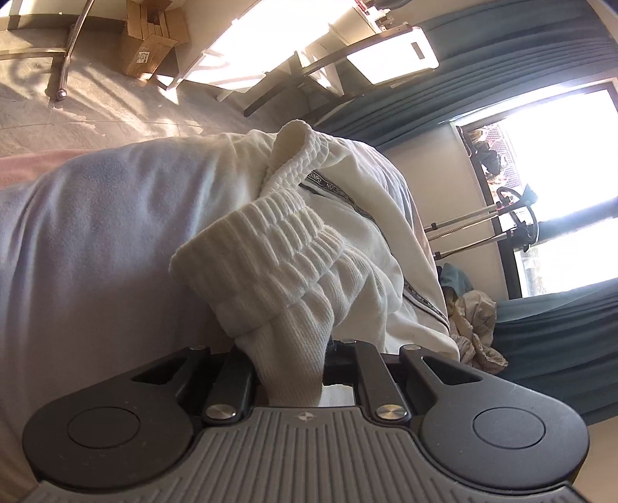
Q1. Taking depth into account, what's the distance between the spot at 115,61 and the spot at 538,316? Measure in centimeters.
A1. 249.8 centimeters

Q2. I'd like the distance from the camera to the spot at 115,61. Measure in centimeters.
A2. 73.3 centimeters

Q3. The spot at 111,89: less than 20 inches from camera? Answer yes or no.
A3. no

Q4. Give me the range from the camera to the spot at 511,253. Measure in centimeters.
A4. 153.5 centimeters

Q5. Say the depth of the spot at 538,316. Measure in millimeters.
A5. 1323 millimeters

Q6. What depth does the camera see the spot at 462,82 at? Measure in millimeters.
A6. 1300 millimeters

